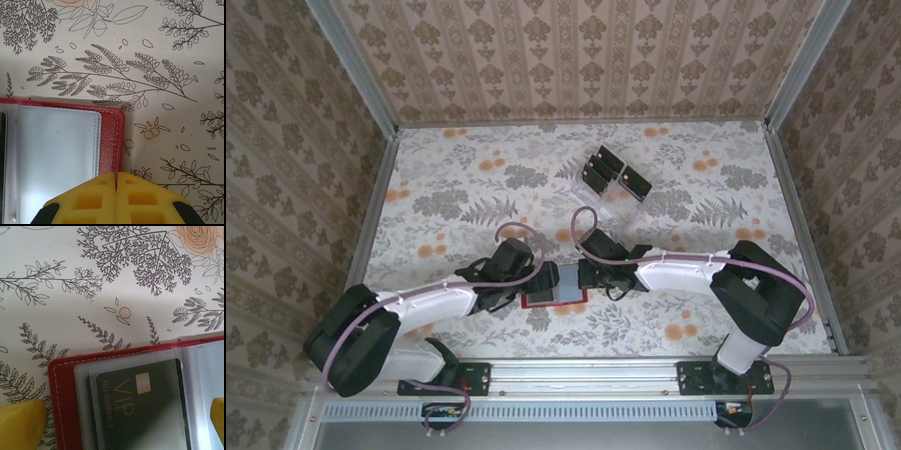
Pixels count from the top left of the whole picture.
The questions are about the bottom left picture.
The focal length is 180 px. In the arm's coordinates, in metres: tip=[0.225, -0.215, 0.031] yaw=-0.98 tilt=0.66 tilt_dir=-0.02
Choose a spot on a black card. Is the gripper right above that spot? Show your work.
Black card: pixel (139, 405)
Where the gripper would land: (130, 402)
Offset right in the picture: about 0.006 m
Offset up in the picture: about -0.003 m
Picture right, in the arm's axes = (cos(yaw), sin(yaw)) = (cos(-0.98), sin(-0.98)) = (0.557, -0.830)
Picture up, in the arm's axes = (-sin(yaw), cos(yaw)) = (0.830, 0.557)
Move = offset right * picture right + offset up * picture up = 0.006 * (0.557, -0.830) + (-0.003) * (0.830, 0.557) = (0.001, -0.007) m
New position = tip + move = (0.225, -0.215) + (0.001, -0.007) = (0.226, -0.222) m
Length of the move = sqrt(0.001^2 + (-0.007)^2) = 0.007 m
Lined up (within 0.02 m)? 0.007 < 0.02, so yes
